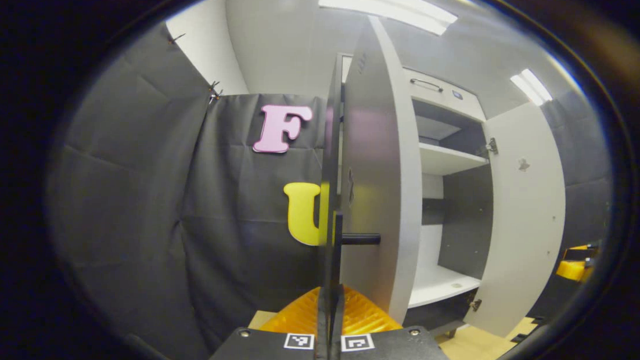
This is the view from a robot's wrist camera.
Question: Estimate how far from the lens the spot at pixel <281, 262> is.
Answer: 779 millimetres

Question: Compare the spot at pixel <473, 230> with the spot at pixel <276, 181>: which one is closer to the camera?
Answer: The spot at pixel <473, 230>

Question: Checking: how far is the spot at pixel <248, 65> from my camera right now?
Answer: 2040 millimetres

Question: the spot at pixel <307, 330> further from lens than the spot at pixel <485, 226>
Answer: No

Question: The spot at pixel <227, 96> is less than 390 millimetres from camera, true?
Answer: No

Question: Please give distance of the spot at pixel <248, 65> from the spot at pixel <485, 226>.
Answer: 3035 millimetres

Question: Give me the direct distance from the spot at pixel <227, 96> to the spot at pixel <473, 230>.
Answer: 1410 millimetres

